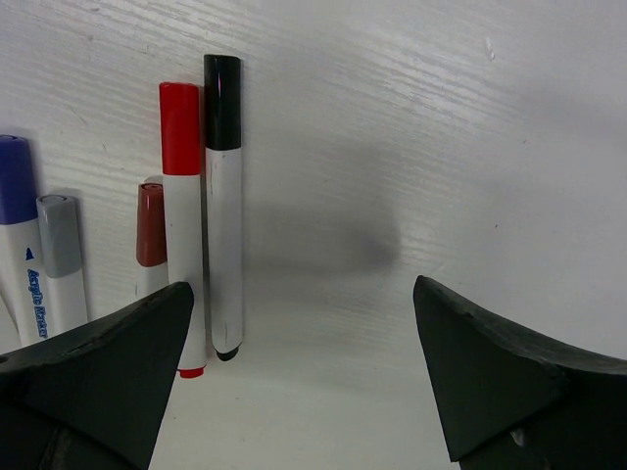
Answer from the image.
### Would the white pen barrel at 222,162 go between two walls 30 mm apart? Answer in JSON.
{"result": true}

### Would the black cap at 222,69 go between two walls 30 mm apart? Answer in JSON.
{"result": true}

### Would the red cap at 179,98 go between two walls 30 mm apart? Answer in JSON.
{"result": true}

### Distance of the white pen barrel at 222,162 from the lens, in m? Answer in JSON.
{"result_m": 0.141}

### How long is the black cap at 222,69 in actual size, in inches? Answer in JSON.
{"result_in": 1.2}

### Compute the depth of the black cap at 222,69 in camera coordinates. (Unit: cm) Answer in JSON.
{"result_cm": 12.7}

